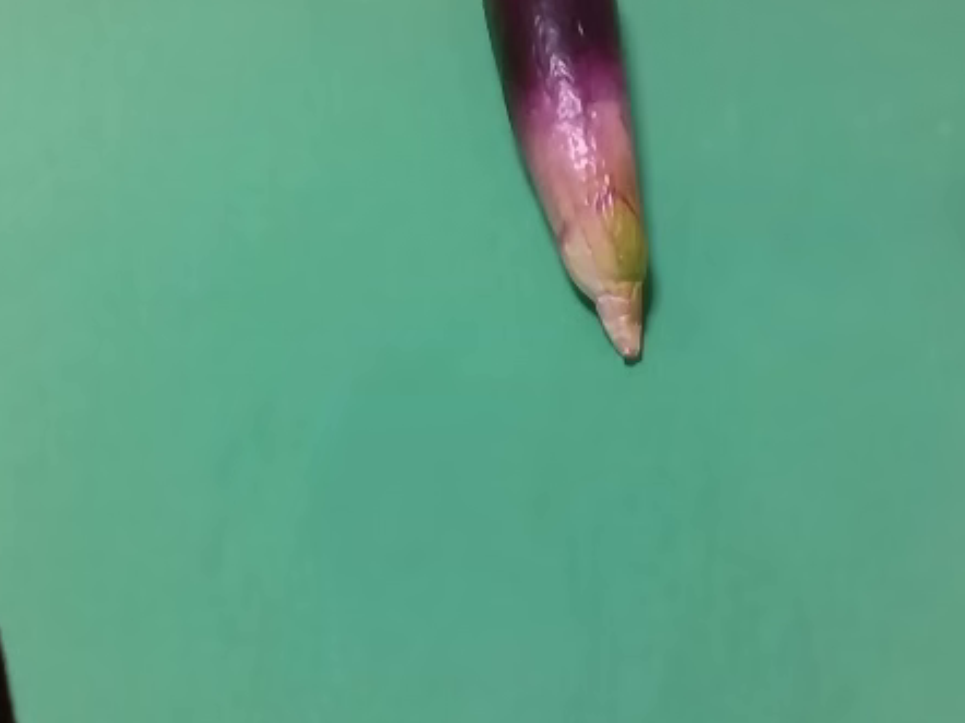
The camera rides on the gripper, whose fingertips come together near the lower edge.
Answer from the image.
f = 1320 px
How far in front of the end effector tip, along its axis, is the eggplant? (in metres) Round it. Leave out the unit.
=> 0.31
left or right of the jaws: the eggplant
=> right
